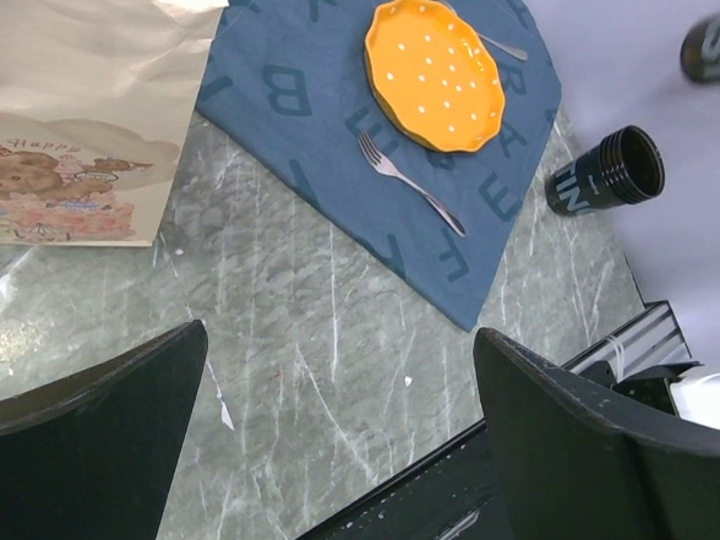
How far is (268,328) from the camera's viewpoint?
0.41m

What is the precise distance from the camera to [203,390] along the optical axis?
37.8 cm

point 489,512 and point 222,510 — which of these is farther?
point 489,512

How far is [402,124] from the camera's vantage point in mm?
515

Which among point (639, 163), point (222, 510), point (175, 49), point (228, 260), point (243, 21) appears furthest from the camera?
point (639, 163)

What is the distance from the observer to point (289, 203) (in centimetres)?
45.3

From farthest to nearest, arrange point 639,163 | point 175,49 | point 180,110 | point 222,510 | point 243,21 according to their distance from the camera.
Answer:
point 639,163, point 243,21, point 222,510, point 180,110, point 175,49

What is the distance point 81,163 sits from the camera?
0.23 m

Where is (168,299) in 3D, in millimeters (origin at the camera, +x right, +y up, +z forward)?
(-153, -24, 381)

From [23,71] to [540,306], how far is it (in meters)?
0.55

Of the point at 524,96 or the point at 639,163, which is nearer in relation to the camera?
the point at 639,163

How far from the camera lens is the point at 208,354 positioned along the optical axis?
1.268 ft

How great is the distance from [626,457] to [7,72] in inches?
7.90

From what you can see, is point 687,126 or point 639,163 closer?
point 639,163

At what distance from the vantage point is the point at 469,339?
0.52 metres

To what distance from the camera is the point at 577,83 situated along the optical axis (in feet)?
2.38

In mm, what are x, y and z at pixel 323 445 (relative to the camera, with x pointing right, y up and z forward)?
(-32, -153, 416)

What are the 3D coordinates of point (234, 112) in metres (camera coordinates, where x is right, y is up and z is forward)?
(-0.114, 0.143, 0.436)

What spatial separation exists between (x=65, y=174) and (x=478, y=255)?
420 mm

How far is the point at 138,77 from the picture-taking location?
6.72 inches

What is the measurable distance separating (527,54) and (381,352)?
494 mm

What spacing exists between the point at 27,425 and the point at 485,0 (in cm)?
74.2

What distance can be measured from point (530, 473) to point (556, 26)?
0.79m
